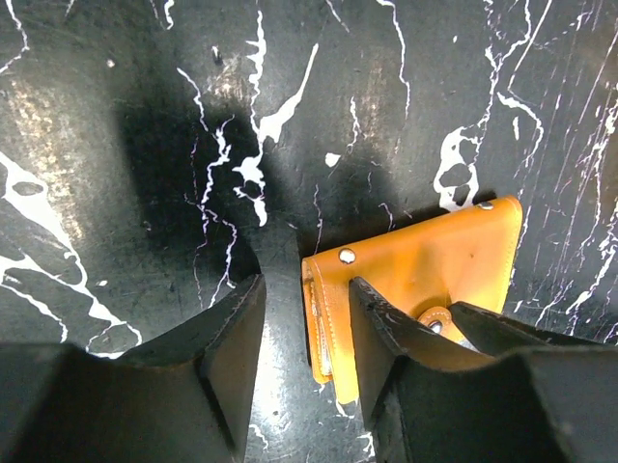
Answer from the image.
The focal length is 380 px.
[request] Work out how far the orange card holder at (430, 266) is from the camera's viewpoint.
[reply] 6.5 inches
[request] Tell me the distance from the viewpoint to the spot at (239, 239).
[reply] 5.5 inches
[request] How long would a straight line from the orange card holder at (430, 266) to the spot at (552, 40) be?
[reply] 4.2 inches
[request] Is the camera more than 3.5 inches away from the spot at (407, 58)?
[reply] yes
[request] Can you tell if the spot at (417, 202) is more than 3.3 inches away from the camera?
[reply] yes
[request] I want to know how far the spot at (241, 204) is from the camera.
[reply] 5.3 inches
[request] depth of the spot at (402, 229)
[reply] 6.5 inches
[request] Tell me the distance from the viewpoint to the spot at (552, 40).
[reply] 6.1 inches
